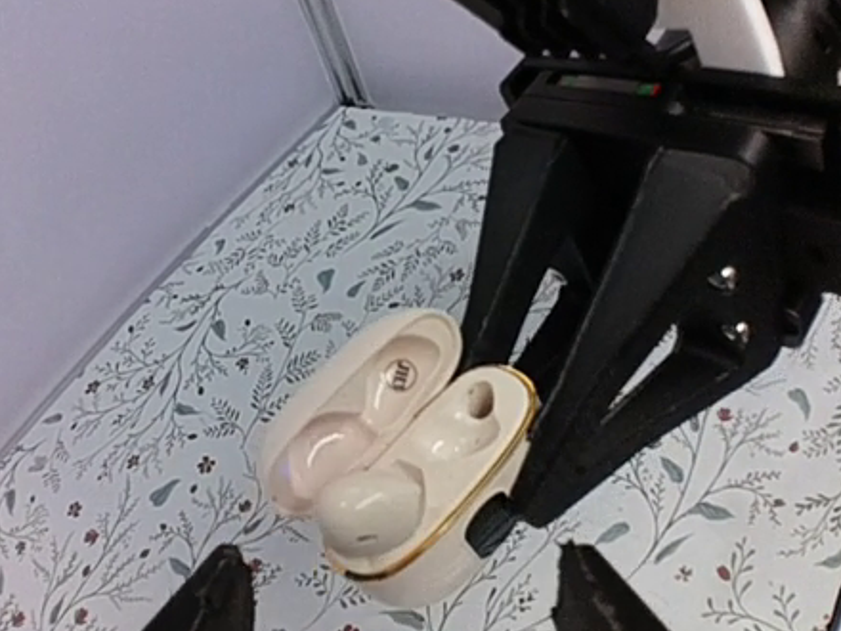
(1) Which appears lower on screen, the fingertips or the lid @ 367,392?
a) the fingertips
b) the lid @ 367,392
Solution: a
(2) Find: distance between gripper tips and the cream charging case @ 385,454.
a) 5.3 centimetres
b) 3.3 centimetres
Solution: b
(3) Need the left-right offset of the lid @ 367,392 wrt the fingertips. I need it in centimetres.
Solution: left 0.8 centimetres
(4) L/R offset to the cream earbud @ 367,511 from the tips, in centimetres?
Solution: left 0.7 centimetres
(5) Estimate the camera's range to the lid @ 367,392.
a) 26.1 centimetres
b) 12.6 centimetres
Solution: b
